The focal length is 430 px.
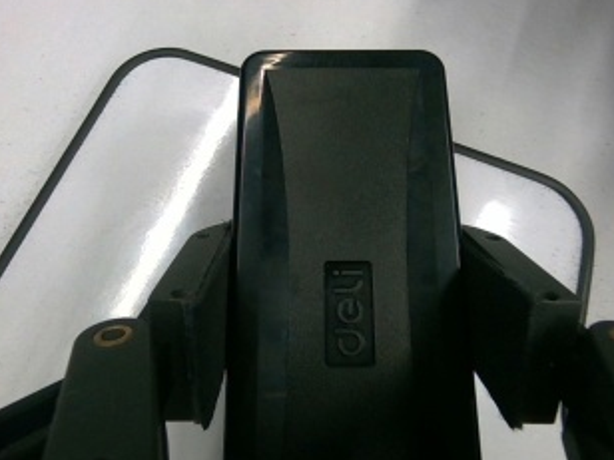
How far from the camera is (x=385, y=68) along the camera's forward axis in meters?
0.091

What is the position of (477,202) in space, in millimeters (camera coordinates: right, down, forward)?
(55, -9, 138)

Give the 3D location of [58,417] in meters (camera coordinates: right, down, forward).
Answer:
(-0.028, 0.021, 0.049)

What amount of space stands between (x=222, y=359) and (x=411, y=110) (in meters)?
0.062

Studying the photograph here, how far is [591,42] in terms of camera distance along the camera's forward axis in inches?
6.53

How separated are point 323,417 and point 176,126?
0.345 ft

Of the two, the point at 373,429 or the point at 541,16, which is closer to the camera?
the point at 373,429

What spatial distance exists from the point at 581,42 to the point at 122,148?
17.3cm

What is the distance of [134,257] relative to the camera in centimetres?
12.8

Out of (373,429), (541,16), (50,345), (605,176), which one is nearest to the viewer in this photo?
(373,429)

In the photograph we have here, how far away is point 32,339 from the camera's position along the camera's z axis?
4.69 inches

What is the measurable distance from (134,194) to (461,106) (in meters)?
0.115

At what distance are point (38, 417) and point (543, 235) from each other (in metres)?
0.137

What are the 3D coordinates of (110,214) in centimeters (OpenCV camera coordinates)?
(-6.0, -0.5, 13.1)

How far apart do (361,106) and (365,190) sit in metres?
0.018

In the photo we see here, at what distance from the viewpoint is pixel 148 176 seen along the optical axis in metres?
0.136

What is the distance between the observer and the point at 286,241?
0.082 metres

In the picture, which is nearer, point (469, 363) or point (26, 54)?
point (469, 363)

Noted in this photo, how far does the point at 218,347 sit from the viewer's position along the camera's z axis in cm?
7.5

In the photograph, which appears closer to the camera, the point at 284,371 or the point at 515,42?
the point at 284,371

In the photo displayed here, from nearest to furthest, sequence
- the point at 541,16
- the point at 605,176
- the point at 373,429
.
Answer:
the point at 373,429
the point at 605,176
the point at 541,16

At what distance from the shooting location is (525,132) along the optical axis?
0.152 meters

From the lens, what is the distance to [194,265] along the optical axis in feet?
0.249
